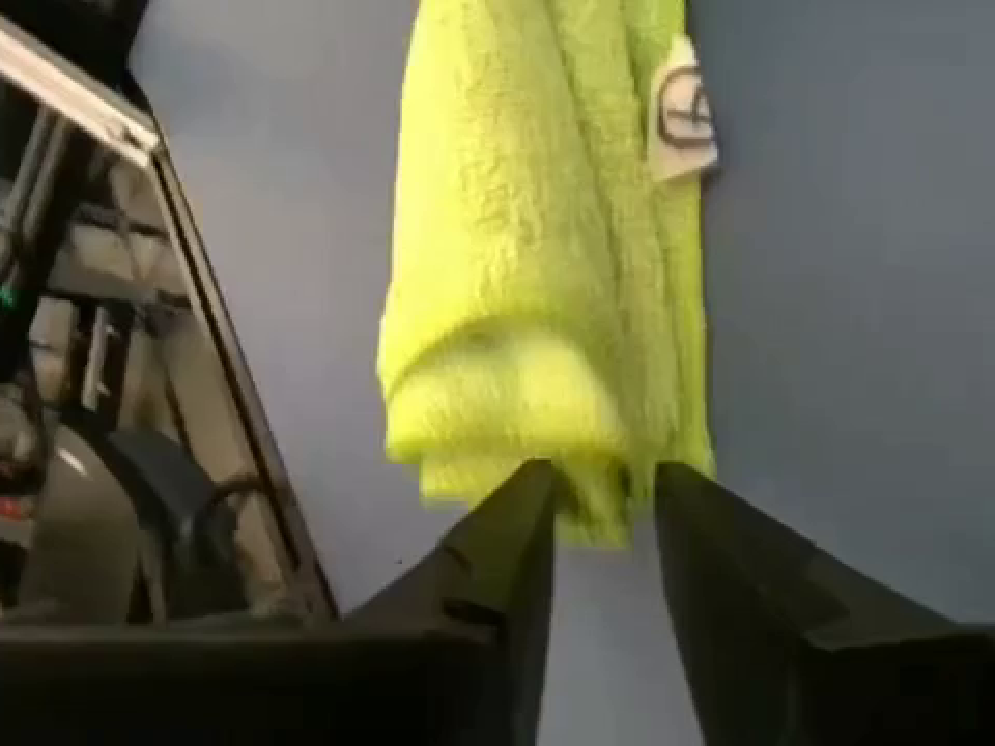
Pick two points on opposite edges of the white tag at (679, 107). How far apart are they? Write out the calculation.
True span ≈ 1.3 cm
Opposite edges: (651, 112), (708, 102)
Apparent span = sqrt((708 - 651)^2 + (112 - 102)^2) = 58 px
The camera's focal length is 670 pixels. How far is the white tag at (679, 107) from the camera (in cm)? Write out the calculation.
Distance = focal length * true span / apparent span = 670 * 1.3 / 58 = 15.0 cm
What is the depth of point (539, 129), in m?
0.126
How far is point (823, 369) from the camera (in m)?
0.138
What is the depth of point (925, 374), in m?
0.124
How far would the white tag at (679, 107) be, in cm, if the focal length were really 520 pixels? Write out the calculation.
Distance = focal length * true span / apparent span = 520 * 1.3 / 58 = 11.7 cm
